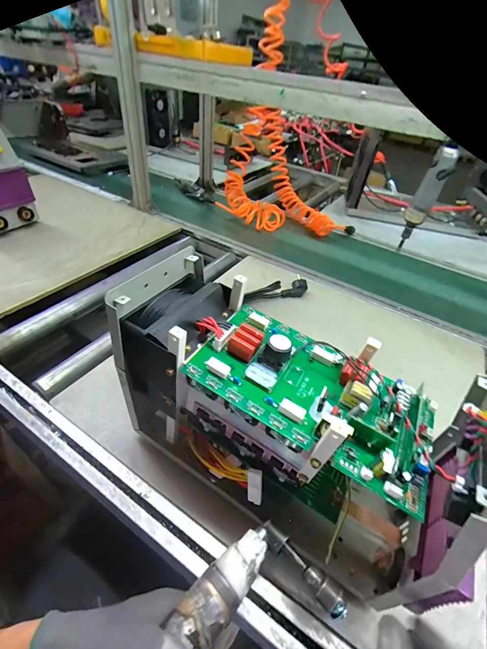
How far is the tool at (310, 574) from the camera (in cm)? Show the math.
Edges: (283, 543), (345, 616)
Physical size parallel to the image plane ≈ 9.3 cm
Size in the image = √((345 - 283)² + (616 - 543)²) = 96 px
Focal length ≈ 300 px
Distance from the camera = focal length × physical size / size in the image = 300 × 9.3 / 96 = 29.1 cm
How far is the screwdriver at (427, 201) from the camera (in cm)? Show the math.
Edges: (454, 143), (397, 251)
Physical size parallel to the image plane ≈ 24.4 cm
Size in the image = √((454 - 397)² + (251 - 143)²) = 122 px
Distance from the camera = focal length × physical size / size in the image = 300 × 24.4 / 122 = 60.0 cm
